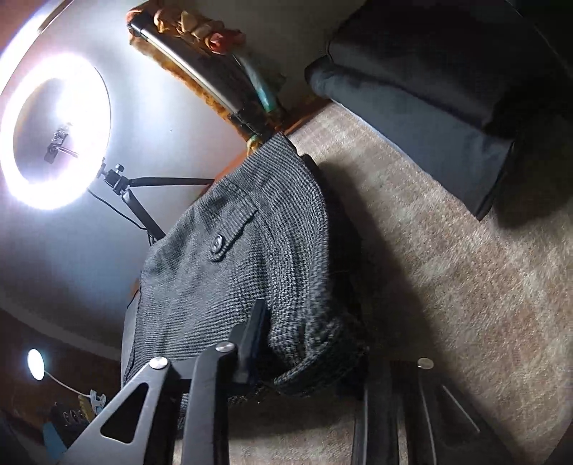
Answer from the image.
Where along the depth axis is the spot at pixel <287, 347>, counting from the camera, in centimeters? Leave out the unit.
Answer: 9.0
I'm checking: the spot at pixel <277, 145> further than 28 cm from the camera?
Answer: nope
Which is nearest the camera out of the spot at pixel <238, 188> and the spot at pixel <474, 250>?
Answer: spot at pixel <474, 250>
Now determine: the spot at pixel <323, 334> or the spot at pixel <307, 100>, which is farther from the camera?
Answer: spot at pixel <307, 100>
The spot at pixel <234, 389> and the spot at pixel <307, 100>: distance, in centimeters? Leave out the unit.
Answer: 33.2
Is the spot at pixel <234, 389> less than 3 cm from the camera?
Answer: nope
